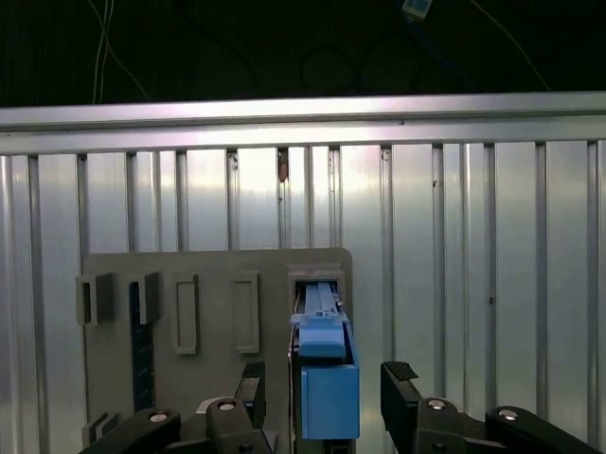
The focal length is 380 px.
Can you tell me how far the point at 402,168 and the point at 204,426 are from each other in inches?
9.33

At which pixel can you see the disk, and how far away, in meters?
[322, 331], 0.135 meters

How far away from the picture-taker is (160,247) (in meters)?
0.30

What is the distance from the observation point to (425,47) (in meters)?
1.00

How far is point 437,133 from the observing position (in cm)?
28.9

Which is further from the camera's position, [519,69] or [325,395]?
[519,69]

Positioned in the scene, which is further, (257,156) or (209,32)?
(209,32)

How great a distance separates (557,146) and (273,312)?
0.835ft

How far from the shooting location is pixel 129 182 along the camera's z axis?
0.30 metres

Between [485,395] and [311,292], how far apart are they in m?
0.18

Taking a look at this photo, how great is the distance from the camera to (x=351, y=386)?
0.14 metres

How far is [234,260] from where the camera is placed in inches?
11.29

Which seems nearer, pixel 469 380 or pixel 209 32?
pixel 469 380

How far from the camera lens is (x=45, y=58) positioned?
104.5cm

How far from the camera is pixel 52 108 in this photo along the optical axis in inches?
11.34

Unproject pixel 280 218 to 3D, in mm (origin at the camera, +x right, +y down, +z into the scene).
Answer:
(-16, -10, 299)

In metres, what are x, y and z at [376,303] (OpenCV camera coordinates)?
(0.059, 0.056, 0.294)

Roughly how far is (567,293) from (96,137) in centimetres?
39.1
